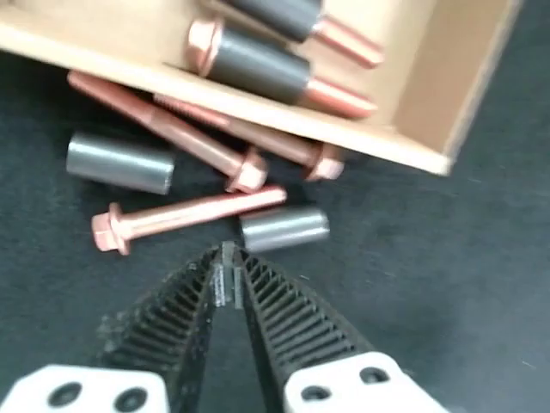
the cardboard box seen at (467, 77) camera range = 133 millimeters
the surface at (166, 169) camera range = 142 millimeters
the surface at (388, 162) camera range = 158 millimeters
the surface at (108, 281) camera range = 159 millimeters
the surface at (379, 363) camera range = 79 millimeters
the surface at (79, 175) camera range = 139 millimeters
